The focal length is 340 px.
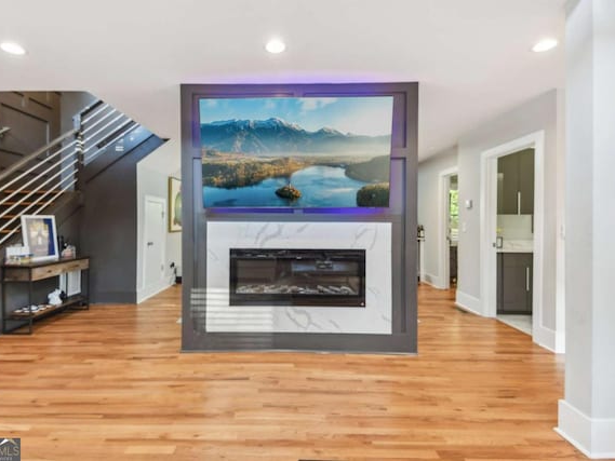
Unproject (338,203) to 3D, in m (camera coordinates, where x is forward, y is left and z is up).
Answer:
(3.17, -0.29, 0.25)

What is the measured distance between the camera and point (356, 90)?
3.13 m

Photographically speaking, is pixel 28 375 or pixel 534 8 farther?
pixel 28 375

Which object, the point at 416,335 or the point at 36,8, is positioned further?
the point at 416,335

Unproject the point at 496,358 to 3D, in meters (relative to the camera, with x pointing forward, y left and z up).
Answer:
(3.10, -1.68, -1.15)

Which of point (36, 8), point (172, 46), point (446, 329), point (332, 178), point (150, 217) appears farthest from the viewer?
point (150, 217)

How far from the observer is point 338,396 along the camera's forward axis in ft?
7.72

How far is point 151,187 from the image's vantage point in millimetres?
5532

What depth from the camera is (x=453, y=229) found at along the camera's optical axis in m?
6.63

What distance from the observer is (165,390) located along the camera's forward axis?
2.41 m

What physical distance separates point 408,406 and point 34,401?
8.14 feet

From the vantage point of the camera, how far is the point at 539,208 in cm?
356

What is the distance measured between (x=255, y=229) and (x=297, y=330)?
104 centimetres

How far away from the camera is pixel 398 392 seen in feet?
8.00

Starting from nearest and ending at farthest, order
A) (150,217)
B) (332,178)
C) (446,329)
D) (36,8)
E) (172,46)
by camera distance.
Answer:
(36,8) < (172,46) < (332,178) < (446,329) < (150,217)

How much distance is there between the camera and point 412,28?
7.41 ft

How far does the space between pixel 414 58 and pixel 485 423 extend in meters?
2.58

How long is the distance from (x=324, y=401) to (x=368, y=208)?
166 cm

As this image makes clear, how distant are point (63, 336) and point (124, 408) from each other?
1.97 meters

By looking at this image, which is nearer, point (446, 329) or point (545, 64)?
point (545, 64)

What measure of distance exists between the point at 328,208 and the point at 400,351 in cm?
146

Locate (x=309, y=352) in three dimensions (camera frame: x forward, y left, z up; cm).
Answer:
(315, -2, -113)

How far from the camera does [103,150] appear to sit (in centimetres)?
505
